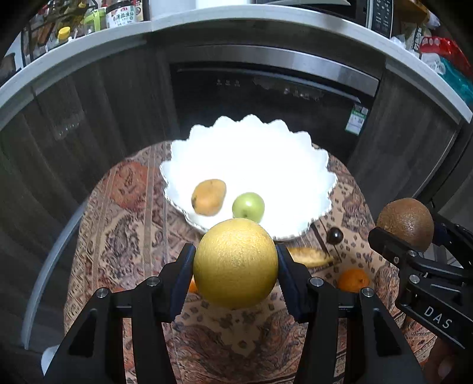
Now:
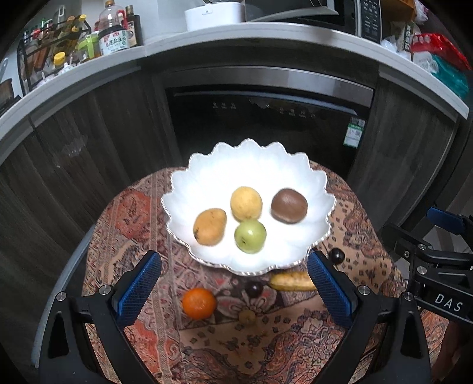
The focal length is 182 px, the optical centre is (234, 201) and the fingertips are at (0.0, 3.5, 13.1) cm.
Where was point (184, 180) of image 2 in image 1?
[184, 149]
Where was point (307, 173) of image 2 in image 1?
[308, 152]
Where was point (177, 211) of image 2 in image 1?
[175, 179]
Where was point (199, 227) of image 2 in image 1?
[198, 195]
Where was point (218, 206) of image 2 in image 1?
[218, 178]
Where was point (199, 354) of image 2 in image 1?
[191, 331]
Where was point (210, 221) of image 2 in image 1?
[209, 190]
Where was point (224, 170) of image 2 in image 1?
[225, 142]
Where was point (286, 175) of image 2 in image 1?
[288, 151]
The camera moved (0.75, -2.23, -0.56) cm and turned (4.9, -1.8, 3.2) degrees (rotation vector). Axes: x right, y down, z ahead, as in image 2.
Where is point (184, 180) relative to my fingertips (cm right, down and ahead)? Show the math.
In image 1: (184, 149)
Lens distortion: too large to triangulate
Depth ≈ 33.4 cm
Right of the camera = (x − centre x) × depth / focal length = (184 − 234) × 33.4 / 182 = -9.2 cm
Down from the camera = (y − centre y) × depth / focal length = (180 − 201) × 33.4 / 182 = -3.9 cm
From the fingertips = (right, down, depth) − fingertips = (-9.2, -3.9, 33.4) − (0.0, 3.5, 13.1) = (-9.2, -7.4, 20.3) cm
Would closing now pinch that exact spot? no
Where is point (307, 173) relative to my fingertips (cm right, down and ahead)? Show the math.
In image 1: (308, 152)
Lens distortion: too large to triangulate
Depth ≈ 32.7 cm
Right of the camera ≈ 14.1 cm
Down from the camera ≈ -5.3 cm
From the fingertips = (right, down, depth) − fingertips = (14.1, -5.3, 32.7) − (0.0, 3.5, 13.1) = (14.1, -8.8, 19.6) cm
Would closing now pinch that exact spot? no
